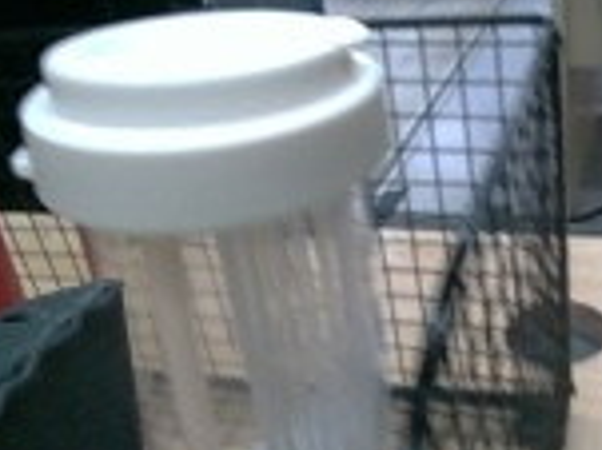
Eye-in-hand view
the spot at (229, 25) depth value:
232 millimetres
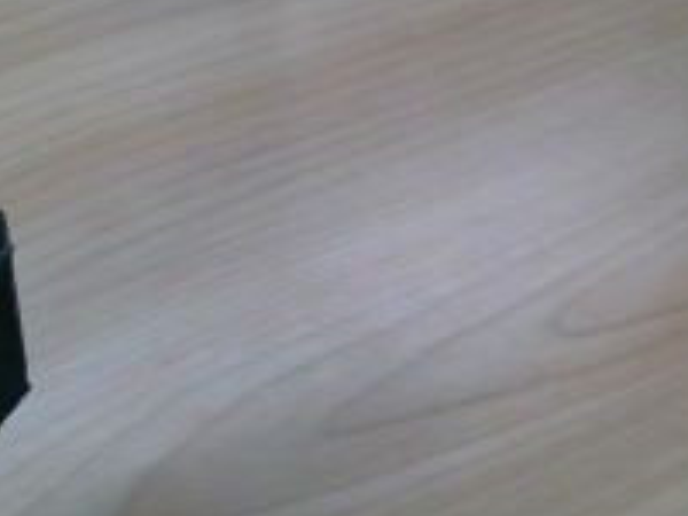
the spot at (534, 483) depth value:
139 millimetres
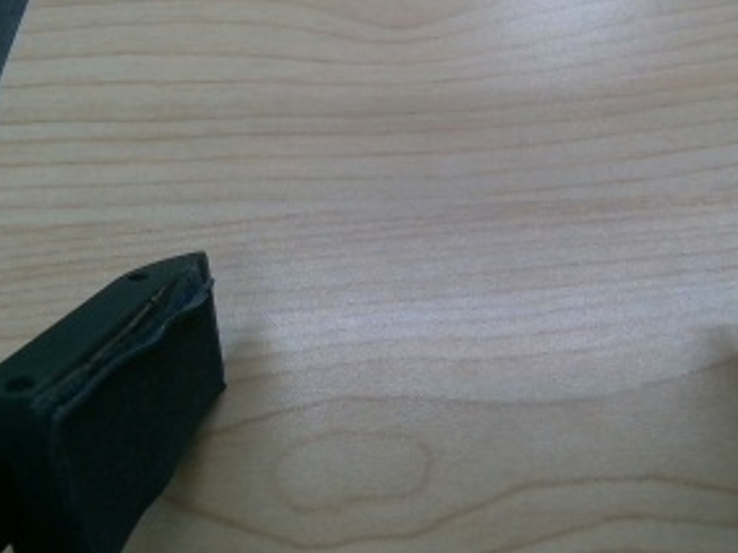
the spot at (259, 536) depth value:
90 millimetres
